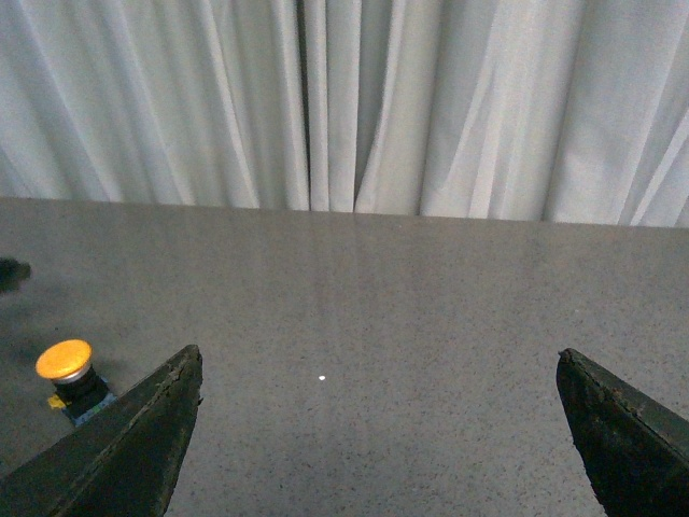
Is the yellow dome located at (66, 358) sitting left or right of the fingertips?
left
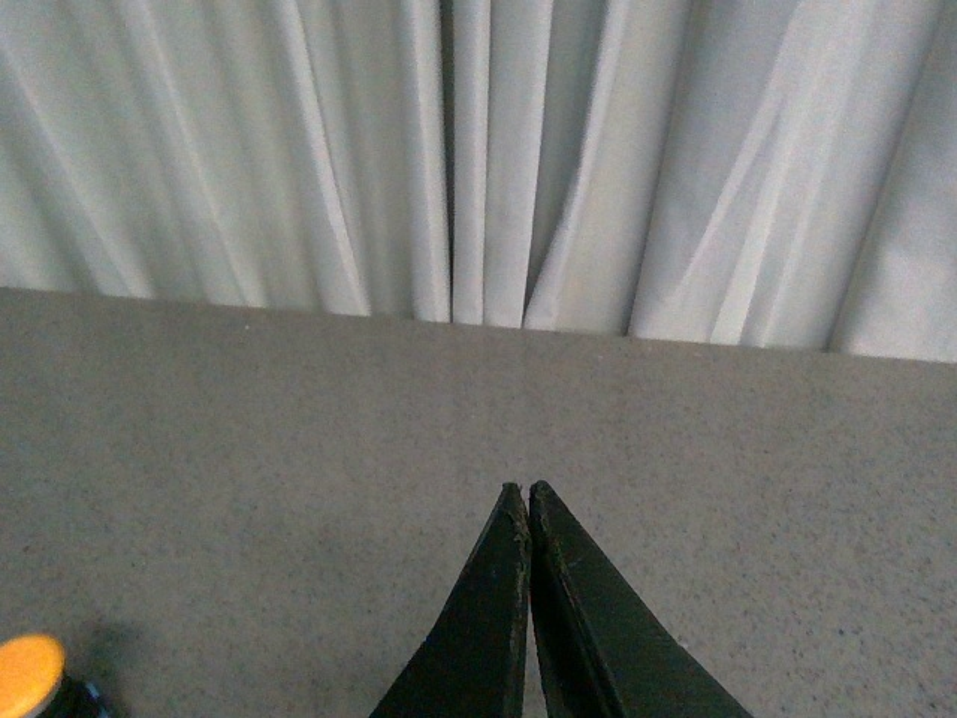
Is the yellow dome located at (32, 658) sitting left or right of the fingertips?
left
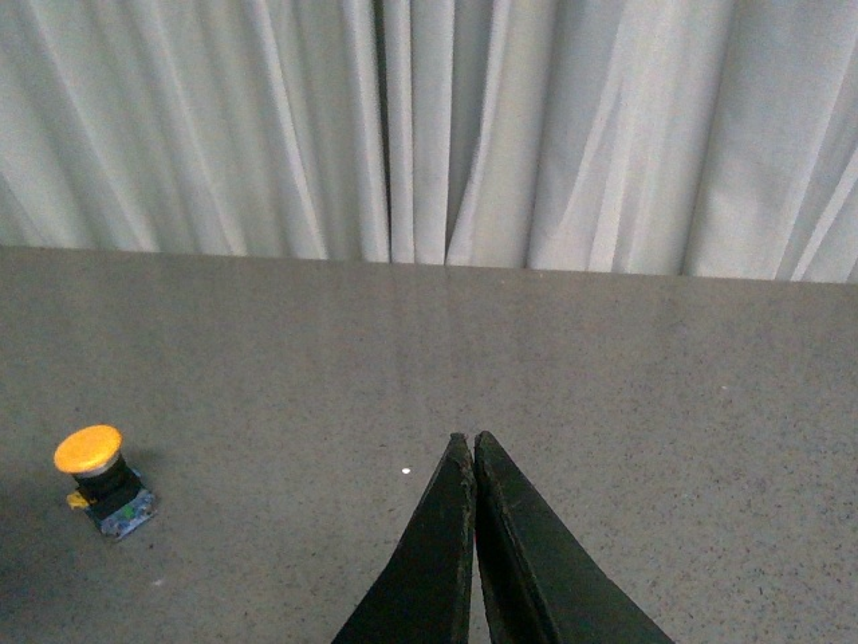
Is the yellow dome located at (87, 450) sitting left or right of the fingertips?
left
